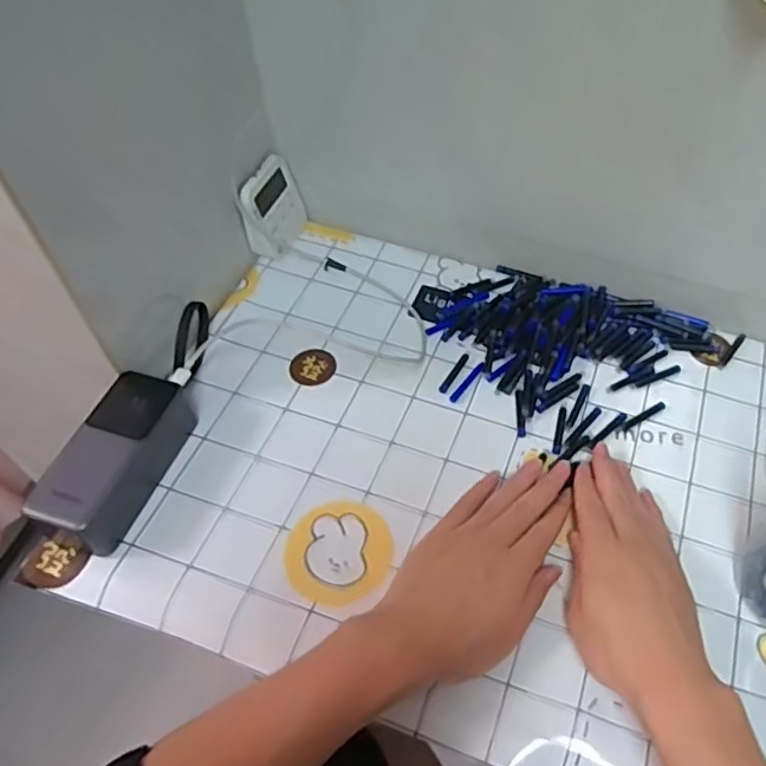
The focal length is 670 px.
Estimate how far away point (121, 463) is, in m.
0.476
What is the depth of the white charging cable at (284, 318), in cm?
60.9
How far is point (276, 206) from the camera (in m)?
0.648
